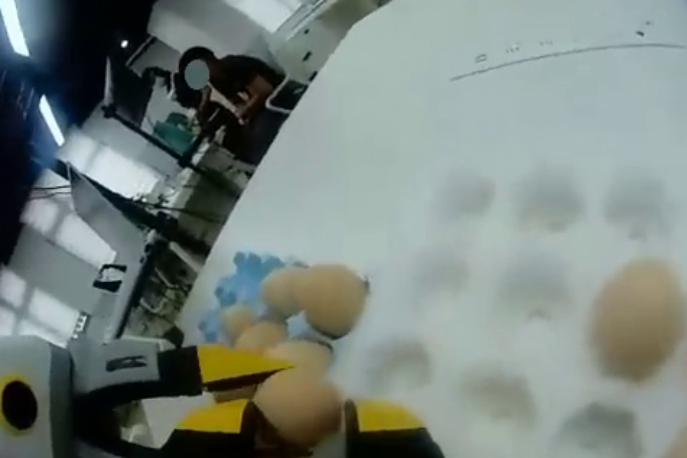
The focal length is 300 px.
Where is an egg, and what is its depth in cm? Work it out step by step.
Position in the image: (331, 292)
Edges: (310, 324), (347, 268)
Size in pixels = √((347 - 310)² + (324 - 268)²) = 67 px
True size ≈ 4.3 cm
Depth = focal length · true size / size in pixels = 300 · 4.3 / 67 = 19.3 cm
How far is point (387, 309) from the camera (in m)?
0.162
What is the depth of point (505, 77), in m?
0.200
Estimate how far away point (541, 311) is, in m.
0.096
